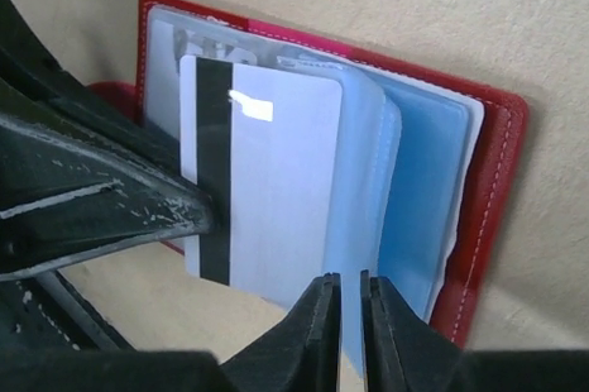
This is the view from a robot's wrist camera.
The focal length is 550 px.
How far does the striped credit card at (269, 179) sit from the gripper fingertips? Give it in millimeters.
48 millimetres
